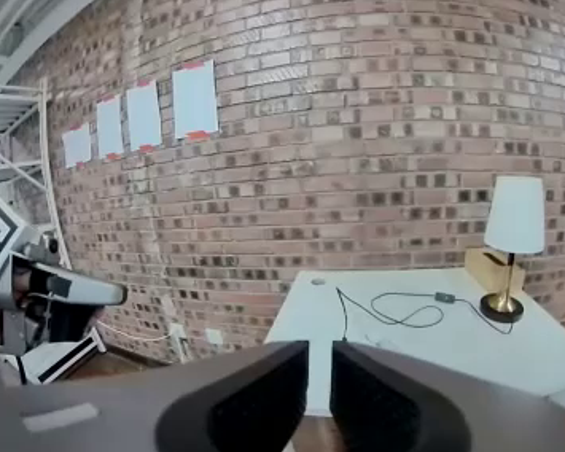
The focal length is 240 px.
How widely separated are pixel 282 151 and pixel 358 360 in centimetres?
85.6

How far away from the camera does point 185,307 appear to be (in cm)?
121.8

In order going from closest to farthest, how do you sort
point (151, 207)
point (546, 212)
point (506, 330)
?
point (506, 330), point (546, 212), point (151, 207)

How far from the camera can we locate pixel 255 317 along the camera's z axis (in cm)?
110.4

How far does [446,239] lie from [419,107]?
504mm

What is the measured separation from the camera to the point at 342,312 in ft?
2.16

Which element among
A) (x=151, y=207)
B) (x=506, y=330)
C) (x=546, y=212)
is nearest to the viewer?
(x=506, y=330)

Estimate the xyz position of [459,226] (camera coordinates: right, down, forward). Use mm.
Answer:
(659, 4, 753)

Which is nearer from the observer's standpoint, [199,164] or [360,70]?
[360,70]

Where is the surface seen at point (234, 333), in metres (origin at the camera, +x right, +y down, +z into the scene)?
(-0.251, 0.539, 1.168)

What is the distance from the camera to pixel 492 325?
44.8cm

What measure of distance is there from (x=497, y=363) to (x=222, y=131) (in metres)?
1.12

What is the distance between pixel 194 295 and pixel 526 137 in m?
1.61

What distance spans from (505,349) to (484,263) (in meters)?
0.35

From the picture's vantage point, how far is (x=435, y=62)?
640mm

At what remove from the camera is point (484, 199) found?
2.296 ft

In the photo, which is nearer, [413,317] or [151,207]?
[413,317]

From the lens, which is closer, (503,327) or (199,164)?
(503,327)

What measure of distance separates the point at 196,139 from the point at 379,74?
75.4 centimetres

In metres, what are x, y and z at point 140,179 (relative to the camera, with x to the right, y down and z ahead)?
(-0.687, -0.221, 1.098)

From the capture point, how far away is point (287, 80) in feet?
2.65

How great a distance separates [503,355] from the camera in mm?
353

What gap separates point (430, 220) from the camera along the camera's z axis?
781mm
